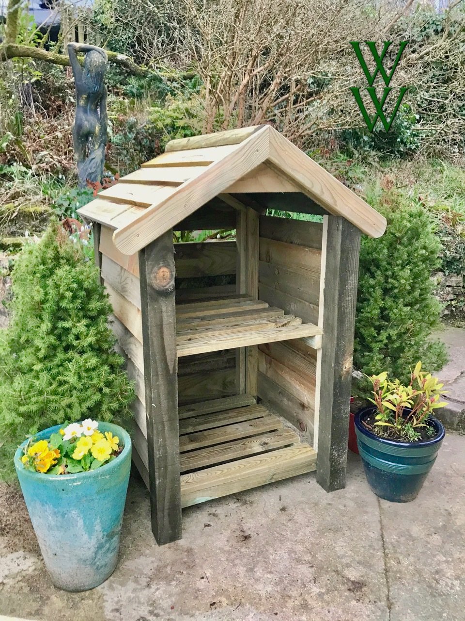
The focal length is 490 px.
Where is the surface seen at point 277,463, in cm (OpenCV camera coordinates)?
(26, 87, 278)

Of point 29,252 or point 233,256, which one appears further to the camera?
point 233,256

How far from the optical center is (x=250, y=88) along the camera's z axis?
23.2 feet

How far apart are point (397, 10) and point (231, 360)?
21.6ft

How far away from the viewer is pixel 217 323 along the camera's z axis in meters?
2.77

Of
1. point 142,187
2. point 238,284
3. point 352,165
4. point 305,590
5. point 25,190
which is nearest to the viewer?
point 305,590

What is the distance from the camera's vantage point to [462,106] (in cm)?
1016

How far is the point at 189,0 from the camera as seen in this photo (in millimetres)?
6375

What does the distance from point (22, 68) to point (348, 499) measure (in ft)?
30.0

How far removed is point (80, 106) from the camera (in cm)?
543

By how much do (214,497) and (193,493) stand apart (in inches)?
5.4

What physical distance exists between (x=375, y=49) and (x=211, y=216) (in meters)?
3.14

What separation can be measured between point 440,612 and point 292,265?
190 cm

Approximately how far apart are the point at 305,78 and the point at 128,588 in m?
6.27

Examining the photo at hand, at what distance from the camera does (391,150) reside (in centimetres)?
1000

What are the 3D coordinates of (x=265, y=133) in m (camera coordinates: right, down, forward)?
(0.14, -0.77, 2.12)

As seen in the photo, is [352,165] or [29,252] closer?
[29,252]

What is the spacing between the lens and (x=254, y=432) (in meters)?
3.14

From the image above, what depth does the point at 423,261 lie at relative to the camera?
2949mm

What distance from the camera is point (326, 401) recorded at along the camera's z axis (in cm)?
274

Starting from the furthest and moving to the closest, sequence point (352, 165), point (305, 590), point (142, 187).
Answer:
point (352, 165)
point (142, 187)
point (305, 590)

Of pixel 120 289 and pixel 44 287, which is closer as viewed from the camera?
pixel 44 287

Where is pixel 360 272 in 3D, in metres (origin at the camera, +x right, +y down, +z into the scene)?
(0.79, -0.23, 3.01)
